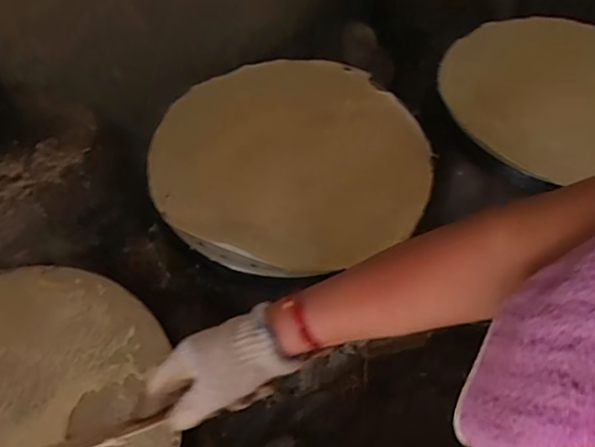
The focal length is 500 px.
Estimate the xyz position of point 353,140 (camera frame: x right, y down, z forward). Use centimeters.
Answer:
(7.8, -11.6, 69.7)

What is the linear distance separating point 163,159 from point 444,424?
1074mm

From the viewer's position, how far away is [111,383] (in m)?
0.509

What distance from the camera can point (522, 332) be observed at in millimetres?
278

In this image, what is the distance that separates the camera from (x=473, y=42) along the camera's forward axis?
0.867 metres

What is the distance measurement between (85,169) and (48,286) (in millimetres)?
324

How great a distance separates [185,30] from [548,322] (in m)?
1.317

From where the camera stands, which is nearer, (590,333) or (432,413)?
(590,333)

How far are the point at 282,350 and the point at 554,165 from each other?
1.782ft

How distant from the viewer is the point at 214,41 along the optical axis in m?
1.412

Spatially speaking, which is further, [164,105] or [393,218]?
[164,105]

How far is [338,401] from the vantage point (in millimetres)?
1340

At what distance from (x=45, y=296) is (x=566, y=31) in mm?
916

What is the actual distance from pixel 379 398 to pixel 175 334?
24.14 inches

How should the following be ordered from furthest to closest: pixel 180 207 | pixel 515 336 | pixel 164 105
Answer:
pixel 164 105 → pixel 180 207 → pixel 515 336

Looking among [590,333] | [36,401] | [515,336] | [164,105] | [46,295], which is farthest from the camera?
[164,105]

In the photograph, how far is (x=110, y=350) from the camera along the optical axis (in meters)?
0.530

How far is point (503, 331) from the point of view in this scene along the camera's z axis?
0.988 ft

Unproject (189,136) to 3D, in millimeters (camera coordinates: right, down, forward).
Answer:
(-153, -123, 703)

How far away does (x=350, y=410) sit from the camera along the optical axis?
4.362ft

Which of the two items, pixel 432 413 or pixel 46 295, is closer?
pixel 46 295

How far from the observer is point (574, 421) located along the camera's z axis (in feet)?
0.741

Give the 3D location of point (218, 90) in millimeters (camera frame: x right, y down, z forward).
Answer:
(-117, -198, 737)
